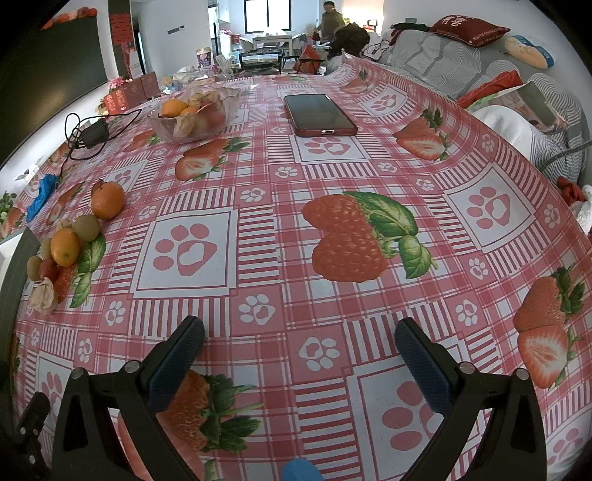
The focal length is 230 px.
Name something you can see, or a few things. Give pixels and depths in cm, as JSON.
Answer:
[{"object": "dark red phone", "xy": [319, 113], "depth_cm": 26.0}]

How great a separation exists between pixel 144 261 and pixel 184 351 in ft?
0.287

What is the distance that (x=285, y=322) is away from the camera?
0.116 meters

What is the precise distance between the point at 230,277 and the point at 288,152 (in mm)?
146

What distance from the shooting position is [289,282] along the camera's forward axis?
13.0 cm

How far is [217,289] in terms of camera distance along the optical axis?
0.413 ft

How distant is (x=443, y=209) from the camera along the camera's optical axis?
165 millimetres

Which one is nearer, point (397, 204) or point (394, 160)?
point (397, 204)

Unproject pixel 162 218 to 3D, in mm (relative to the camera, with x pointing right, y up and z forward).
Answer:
(-110, 28, 160)

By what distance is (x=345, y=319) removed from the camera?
0.117m

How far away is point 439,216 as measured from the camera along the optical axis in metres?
0.161

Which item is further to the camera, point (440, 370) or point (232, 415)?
point (232, 415)

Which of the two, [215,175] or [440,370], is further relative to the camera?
[215,175]

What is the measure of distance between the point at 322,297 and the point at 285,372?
0.149ft

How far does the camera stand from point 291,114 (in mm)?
260

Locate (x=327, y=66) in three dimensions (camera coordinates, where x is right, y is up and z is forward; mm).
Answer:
(307, 1971, 1806)

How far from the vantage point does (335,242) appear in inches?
5.76

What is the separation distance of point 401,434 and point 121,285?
192 mm
